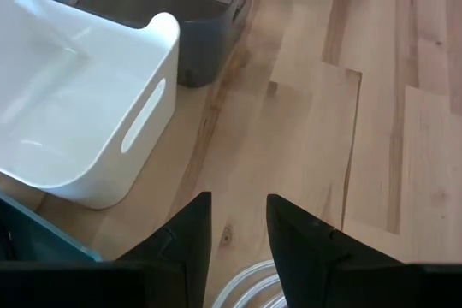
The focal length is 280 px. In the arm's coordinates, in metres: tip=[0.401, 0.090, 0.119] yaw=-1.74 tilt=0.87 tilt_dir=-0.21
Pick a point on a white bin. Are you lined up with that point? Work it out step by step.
White bin: at (67, 111)
Going straight down, the gripper lands at: (221, 255)
Error right in the image ≈ -0.136 m
Error up in the image ≈ 0.119 m
Image right, in the arm's axes = (cos(yaw), sin(yaw)) = (cos(-1.74), sin(-1.74)) = (-0.168, -0.986)
Image up, in the arm's axes = (-sin(yaw), cos(yaw)) = (0.986, -0.168)
Move = error right × image right + error up × image up = -0.136 × (-0.168, -0.986) + 0.119 × (0.986, -0.168) = (0.140, 0.114) m
New position = tip + move = (0.401, 0.090) + (0.140, 0.114) = (0.541, 0.204) m
Distance to move = √(0.140² + 0.114²) = 0.181 m
Lined up (within 0.02 m)? 0.181 ≥ 0.02, so no
